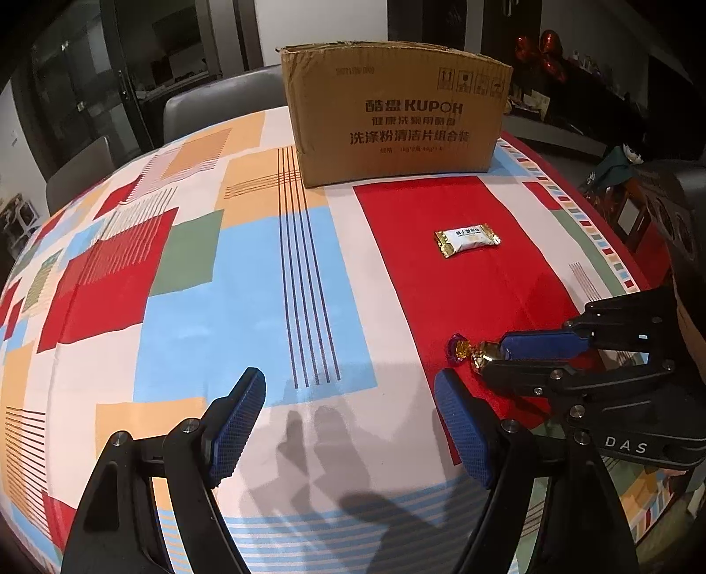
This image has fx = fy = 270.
Please report the distance between the lens and point (555, 144). (in centimetres) Leave out the unit.
177.1

Need depth of point (263, 200) from the camera. (in centimetres) Leave out the unit.
27.2

Is point (295, 135) in front of point (439, 445), as seen from the camera? Reply YES or NO.
NO

how far the tablecloth @ (247, 283) from point (295, 135)
(in centimetres) Leave out the unit.
14.7

Could you check if the tablecloth @ (247, 283) is closer to the camera than 50 centimeters? Reply YES or NO.
YES

In this picture, how far from the camera is point (170, 419)? (in centimetres) Leave out the unit.
14.6

Length of the straight line joining point (377, 430) and point (306, 89)? (in centimetres) Leave out the unit.
26.5

